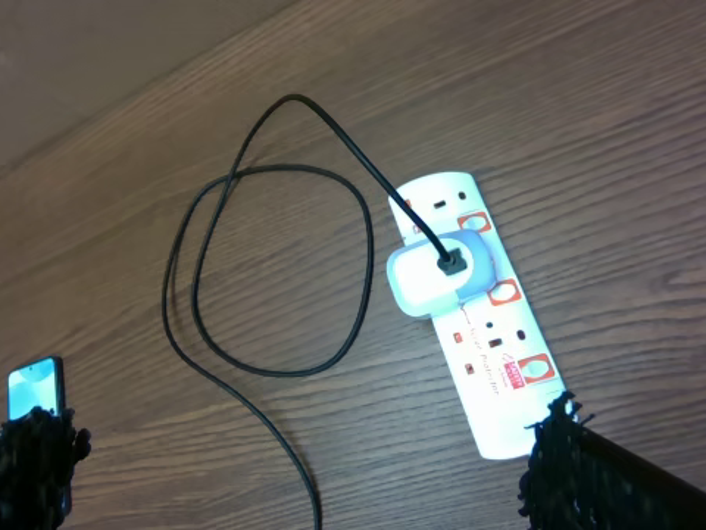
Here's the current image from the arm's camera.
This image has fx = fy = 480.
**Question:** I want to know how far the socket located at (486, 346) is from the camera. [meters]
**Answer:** 0.335 meters

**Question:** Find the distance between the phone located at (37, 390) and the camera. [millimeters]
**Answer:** 473 millimeters

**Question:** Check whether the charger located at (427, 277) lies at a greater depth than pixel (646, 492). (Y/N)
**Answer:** Y

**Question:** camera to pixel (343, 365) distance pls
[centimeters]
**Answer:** 38.9 centimeters

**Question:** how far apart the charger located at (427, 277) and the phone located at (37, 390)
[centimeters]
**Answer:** 42.8 centimeters

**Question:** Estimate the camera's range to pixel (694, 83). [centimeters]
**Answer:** 35.9 centimeters

